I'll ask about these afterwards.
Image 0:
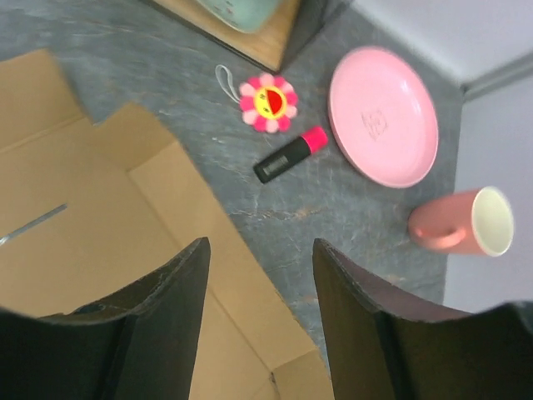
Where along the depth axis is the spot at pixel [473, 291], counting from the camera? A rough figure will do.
About 473 mm
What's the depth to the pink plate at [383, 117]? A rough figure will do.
About 468 mm
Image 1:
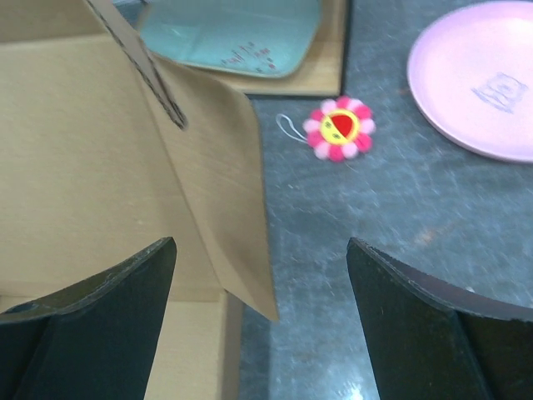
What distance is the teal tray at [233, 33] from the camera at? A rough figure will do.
About 396 mm
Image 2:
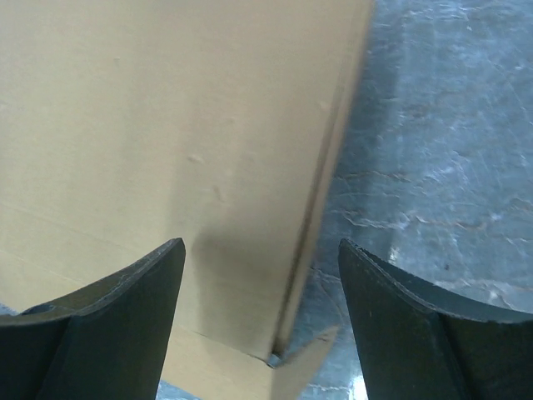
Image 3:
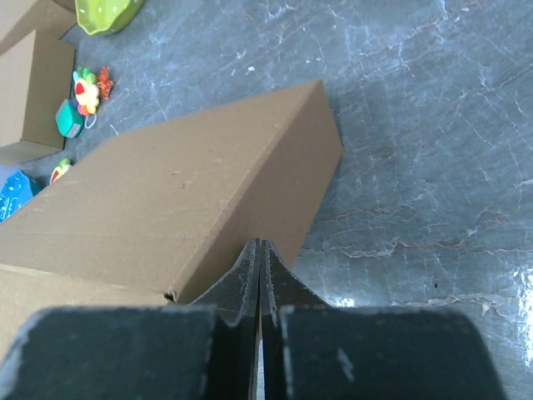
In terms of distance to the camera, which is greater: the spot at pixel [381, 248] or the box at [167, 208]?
The spot at pixel [381, 248]
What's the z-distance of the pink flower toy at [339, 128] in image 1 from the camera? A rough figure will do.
About 331 mm
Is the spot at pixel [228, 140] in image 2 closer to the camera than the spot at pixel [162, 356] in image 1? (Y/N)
Y
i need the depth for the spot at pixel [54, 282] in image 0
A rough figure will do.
About 274 mm
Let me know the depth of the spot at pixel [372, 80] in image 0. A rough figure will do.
About 461 mm
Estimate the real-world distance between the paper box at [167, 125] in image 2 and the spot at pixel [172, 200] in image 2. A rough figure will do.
About 41 mm
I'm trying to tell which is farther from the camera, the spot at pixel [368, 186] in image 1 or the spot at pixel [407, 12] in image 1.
The spot at pixel [407, 12] in image 1
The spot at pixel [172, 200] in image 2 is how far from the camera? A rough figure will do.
About 168 mm
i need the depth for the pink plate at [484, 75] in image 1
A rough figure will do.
About 345 mm
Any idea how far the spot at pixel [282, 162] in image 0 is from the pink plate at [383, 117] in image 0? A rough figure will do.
About 194 mm
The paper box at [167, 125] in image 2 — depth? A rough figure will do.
About 173 mm
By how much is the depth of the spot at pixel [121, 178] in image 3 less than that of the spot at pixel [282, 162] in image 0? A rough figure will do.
139 mm
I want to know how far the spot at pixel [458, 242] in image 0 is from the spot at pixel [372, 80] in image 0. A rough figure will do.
About 246 mm
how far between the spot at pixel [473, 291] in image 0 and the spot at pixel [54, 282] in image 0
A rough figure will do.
About 528 mm
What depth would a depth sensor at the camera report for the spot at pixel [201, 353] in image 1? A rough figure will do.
About 281 mm
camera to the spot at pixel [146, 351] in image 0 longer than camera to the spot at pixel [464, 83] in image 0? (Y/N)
N
